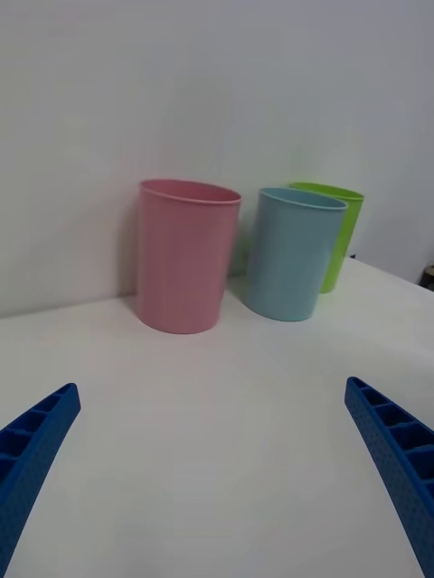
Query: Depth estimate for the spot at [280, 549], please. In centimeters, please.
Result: From where the picture was taken, the spot at [280, 549] is about 28.1 centimeters away.
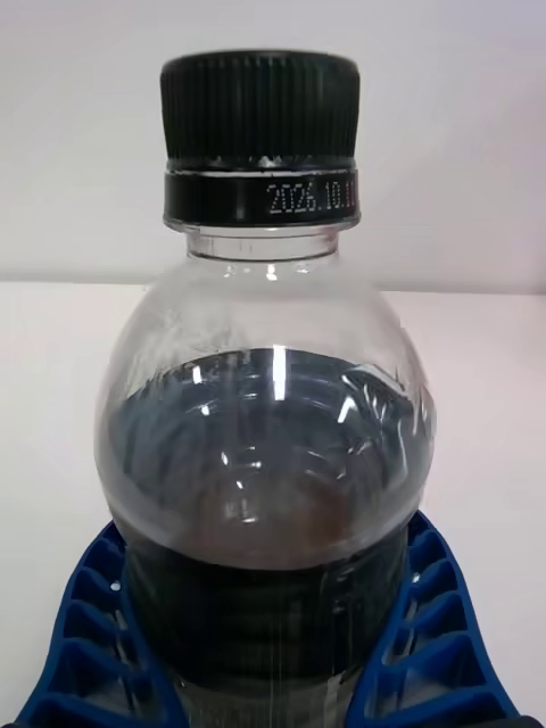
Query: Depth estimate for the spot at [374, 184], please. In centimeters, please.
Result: From where the picture was taken, the spot at [374, 184] is about 34.3 centimeters away.
